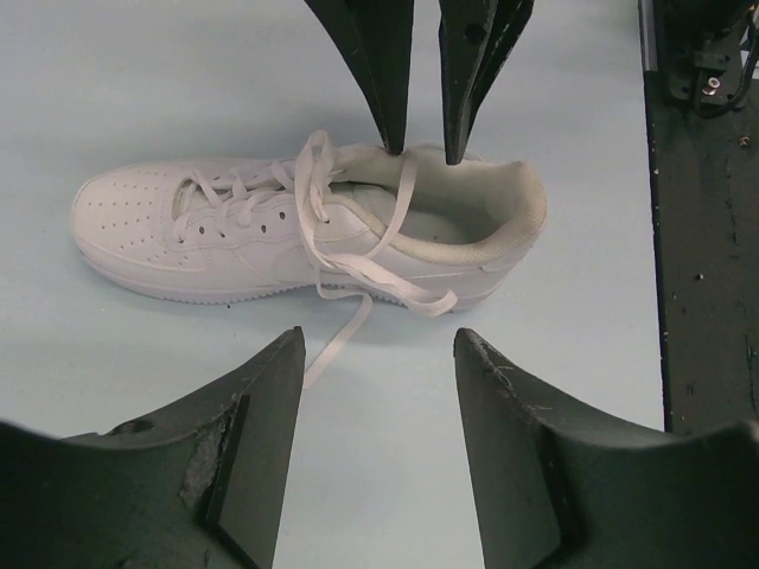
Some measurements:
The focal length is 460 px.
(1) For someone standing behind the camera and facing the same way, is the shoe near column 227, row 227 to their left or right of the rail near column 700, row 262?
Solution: left
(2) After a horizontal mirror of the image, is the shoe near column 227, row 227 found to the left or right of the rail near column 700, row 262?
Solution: right
